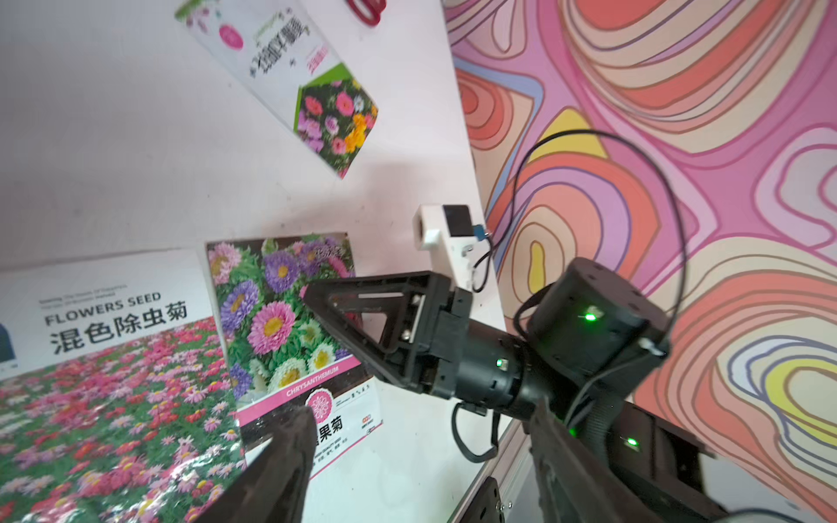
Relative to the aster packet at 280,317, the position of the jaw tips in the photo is lower.
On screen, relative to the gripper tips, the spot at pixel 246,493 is lower.
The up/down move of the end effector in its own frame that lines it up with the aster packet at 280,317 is 5.1 cm down.
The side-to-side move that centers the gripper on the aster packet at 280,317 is 10.6 cm left.
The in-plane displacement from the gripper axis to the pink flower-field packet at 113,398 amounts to 16.0 cm left and 4.2 cm down.
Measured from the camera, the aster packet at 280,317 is 22.2 cm away.
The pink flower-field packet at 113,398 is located 17.1 cm from the end effector's fingertips.
